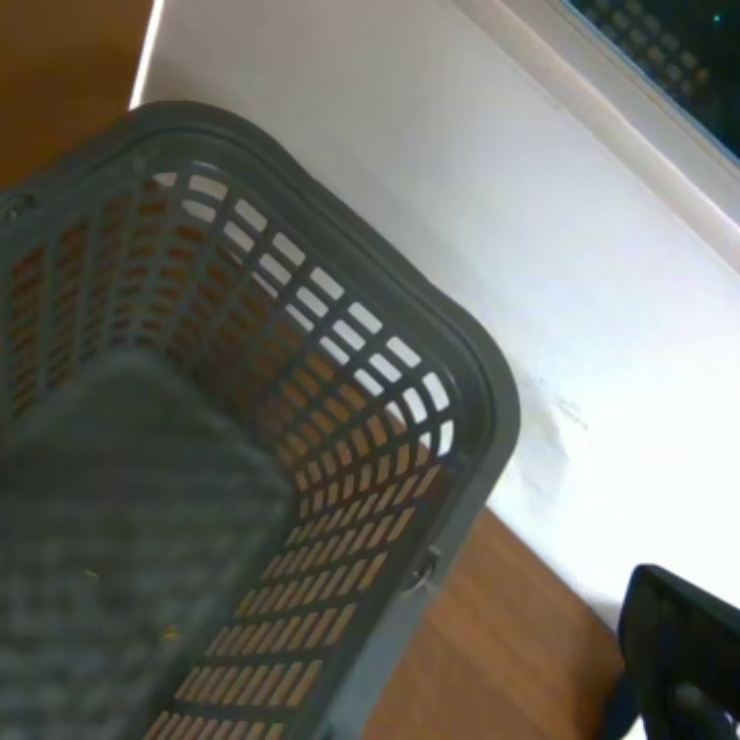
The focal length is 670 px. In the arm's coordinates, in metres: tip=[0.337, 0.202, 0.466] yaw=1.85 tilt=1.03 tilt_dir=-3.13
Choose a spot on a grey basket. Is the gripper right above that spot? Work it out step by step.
Grey basket: at (169, 249)
Spot straight below the gripper: (31, 719)
Error right in the picture ≈ 0.027 m
Error up in the picture ≈ 0.308 m
Picture right, in the arm's axes = (cos(yaw), sin(yaw)) = (cos(1.85), sin(1.85)) = (-0.276, 0.961)
Picture up, in the arm's axes = (-sin(yaw), cos(yaw)) = (-0.961, -0.276)
Move = error right × picture right + error up × picture up = 0.027 × (-0.276, 0.961) + 0.308 × (-0.961, -0.276) = (-0.303, -0.059) m
Target = tip + move = (0.337, 0.202) + (-0.303, -0.059) = (0.034, 0.143) m
Distance to move = √((-0.303)² + (-0.059)²) = 0.309 m
Lined up (within 0.02 m)? 0.309 ≥ 0.02, so no
